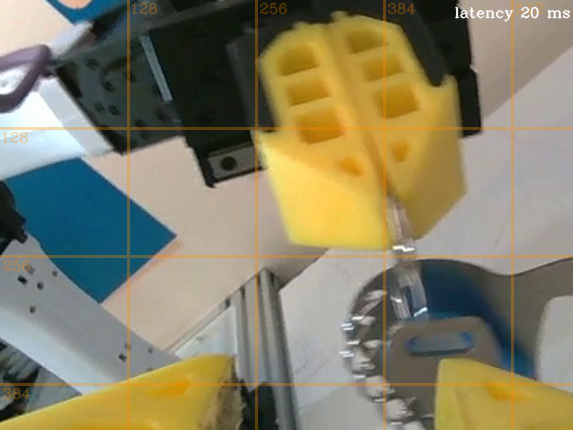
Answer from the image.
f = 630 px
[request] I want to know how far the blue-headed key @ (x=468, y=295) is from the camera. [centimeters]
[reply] around 14.5 cm
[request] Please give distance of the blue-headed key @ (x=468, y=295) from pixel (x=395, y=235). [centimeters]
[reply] around 2.5 cm
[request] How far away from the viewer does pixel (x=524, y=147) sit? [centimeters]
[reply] around 66.5 cm
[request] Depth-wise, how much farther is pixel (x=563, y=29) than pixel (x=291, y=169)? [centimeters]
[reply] around 62.6 cm
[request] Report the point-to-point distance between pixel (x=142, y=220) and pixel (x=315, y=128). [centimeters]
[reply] around 72.1 cm
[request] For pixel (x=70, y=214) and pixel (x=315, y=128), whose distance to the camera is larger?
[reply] pixel (x=70, y=214)
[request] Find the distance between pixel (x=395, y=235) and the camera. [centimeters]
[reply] around 13.6 cm
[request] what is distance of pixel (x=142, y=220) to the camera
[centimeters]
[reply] around 84.3 cm
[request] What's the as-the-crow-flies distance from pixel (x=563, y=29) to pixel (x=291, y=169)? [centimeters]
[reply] around 75.7 cm
